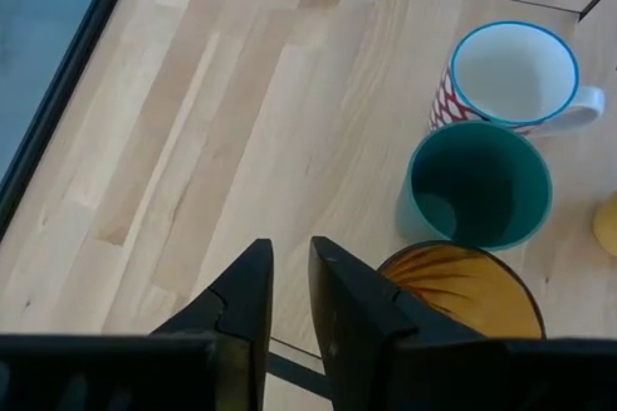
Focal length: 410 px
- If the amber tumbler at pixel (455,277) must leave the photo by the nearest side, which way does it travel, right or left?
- Right
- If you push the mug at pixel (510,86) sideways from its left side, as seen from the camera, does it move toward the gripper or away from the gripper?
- Away from the gripper
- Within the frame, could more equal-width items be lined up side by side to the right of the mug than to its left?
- No
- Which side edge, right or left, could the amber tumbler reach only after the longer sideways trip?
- Left
